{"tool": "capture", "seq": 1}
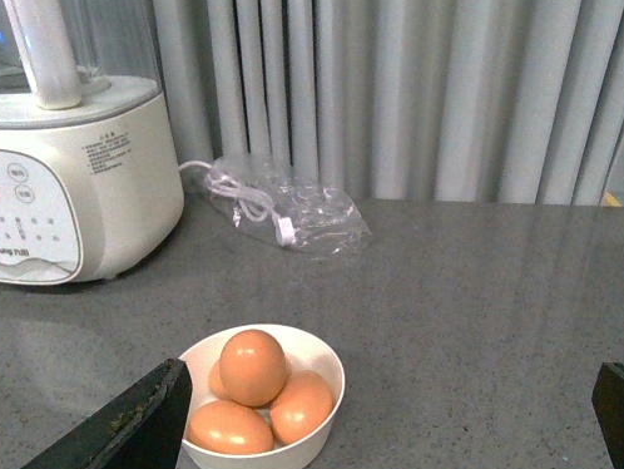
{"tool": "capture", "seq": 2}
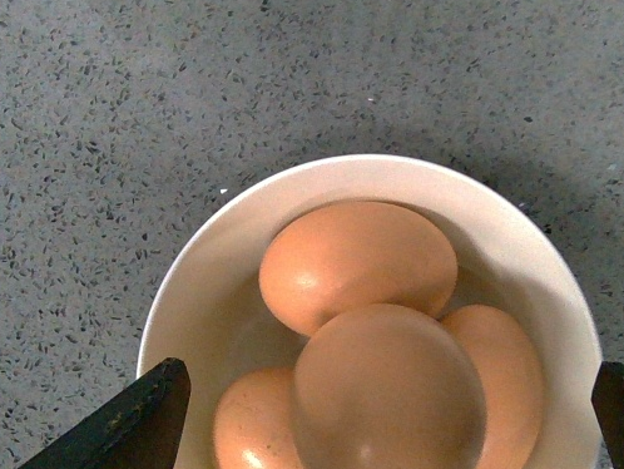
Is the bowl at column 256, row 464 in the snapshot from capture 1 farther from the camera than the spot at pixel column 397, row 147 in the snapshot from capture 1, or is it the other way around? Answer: The spot at pixel column 397, row 147 in the snapshot from capture 1
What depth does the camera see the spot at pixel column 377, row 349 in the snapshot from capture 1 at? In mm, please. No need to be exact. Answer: 416 millimeters
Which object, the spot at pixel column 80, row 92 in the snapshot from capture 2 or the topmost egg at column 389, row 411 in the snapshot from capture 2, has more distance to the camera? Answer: The spot at pixel column 80, row 92 in the snapshot from capture 2
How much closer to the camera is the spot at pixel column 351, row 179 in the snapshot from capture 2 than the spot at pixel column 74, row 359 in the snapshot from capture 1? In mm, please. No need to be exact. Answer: 284 millimeters
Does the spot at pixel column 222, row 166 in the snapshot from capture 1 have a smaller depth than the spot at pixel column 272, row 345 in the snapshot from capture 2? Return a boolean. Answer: False
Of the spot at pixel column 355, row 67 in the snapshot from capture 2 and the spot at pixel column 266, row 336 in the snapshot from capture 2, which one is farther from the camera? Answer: The spot at pixel column 355, row 67 in the snapshot from capture 2
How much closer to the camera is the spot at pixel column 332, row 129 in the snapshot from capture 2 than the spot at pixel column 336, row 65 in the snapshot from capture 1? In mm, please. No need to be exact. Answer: 442 millimeters
